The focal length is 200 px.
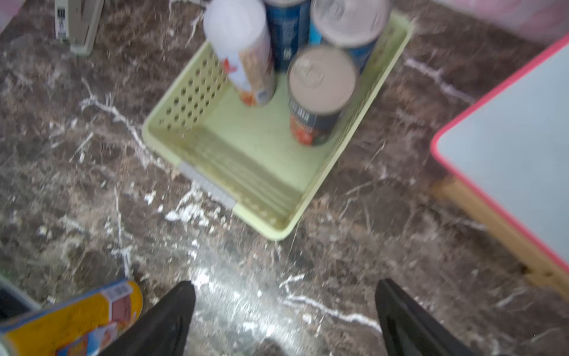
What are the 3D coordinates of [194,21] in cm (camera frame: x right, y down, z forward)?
(-15.7, -26.1, 35.6)

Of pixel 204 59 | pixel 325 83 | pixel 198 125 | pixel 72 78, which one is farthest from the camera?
pixel 72 78

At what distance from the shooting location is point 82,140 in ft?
1.081

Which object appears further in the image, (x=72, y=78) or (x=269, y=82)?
(x=72, y=78)

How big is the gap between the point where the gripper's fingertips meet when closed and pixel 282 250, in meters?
0.201

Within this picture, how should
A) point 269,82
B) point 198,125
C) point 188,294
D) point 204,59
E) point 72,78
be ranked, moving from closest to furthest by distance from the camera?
point 188,294, point 204,59, point 269,82, point 198,125, point 72,78

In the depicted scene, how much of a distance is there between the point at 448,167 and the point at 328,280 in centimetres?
20.5

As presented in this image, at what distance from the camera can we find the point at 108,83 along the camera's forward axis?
34.4 cm

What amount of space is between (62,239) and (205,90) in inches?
12.10

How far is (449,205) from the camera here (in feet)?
0.951

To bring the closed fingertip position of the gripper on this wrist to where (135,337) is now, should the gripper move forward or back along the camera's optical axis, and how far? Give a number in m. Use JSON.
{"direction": "back", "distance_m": 0.032}

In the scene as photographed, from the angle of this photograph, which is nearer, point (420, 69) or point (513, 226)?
point (513, 226)

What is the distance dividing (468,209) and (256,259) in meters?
0.279

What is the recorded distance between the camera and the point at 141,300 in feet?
0.932

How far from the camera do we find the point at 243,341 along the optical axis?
275 millimetres

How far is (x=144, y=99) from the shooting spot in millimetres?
337

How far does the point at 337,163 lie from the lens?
306 mm

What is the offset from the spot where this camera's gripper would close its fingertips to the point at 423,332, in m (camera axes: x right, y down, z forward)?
(0.046, -0.004, -0.030)

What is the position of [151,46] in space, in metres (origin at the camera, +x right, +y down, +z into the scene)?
(-0.231, -0.218, 0.352)

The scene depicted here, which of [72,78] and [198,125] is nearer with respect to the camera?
[198,125]

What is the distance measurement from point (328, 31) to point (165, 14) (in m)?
0.326

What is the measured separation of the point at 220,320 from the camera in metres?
0.280

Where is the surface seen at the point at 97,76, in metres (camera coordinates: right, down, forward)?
(-0.322, -0.166, 0.347)

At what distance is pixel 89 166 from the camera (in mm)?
322

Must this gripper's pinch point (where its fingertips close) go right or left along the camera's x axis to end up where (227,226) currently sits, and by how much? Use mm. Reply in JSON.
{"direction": "left", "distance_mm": 82}

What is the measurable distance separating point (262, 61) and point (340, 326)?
33.7 cm

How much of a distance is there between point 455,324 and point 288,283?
0.230m
